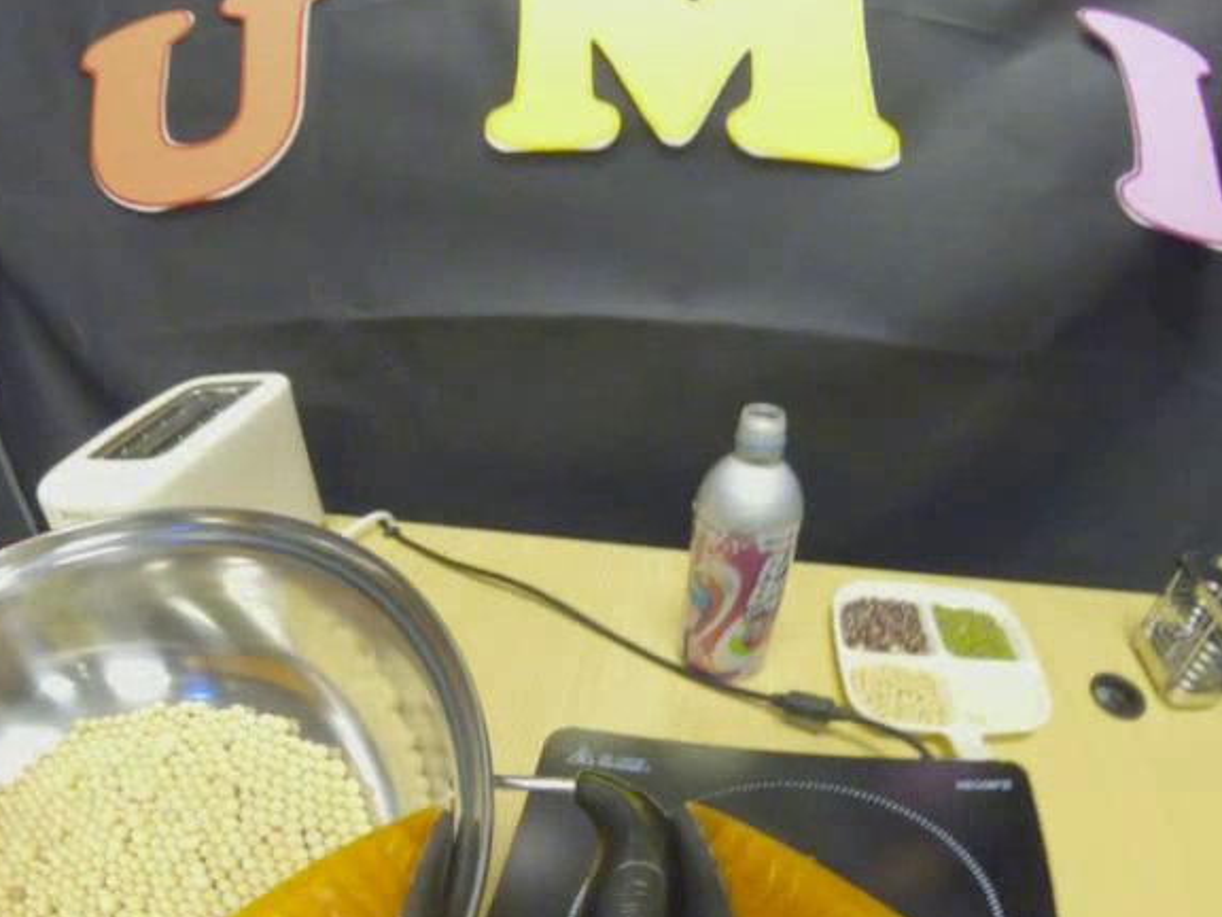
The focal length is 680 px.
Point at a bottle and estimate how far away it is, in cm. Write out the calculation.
Pixel: (745, 542)
Opposite edges: (689, 537), (797, 546)
Span in the image = sqrt((797 - 689)^2 + (546 - 537)^2) = 108 px
True span: about 6.5 cm
Distance = focal length * true span / span in the image = 680 * 6.5 / 108 = 40.9 cm
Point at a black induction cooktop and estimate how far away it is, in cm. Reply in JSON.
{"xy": [885, 835], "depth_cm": 28.1}
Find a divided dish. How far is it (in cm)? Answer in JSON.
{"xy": [1023, 697], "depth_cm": 38.2}
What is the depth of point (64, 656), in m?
0.214
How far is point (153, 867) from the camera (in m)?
0.161
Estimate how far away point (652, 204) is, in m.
0.510
